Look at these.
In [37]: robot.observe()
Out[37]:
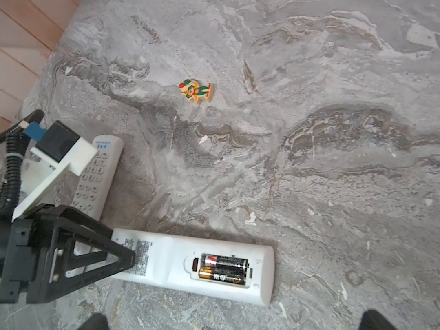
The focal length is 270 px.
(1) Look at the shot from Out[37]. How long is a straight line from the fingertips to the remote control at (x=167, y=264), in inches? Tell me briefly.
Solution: The gap is 8 in.
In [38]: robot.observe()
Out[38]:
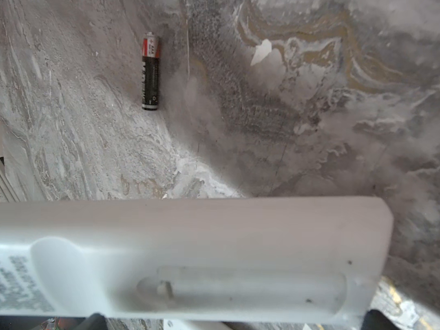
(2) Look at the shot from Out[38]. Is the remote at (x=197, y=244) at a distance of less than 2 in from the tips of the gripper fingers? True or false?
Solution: True.
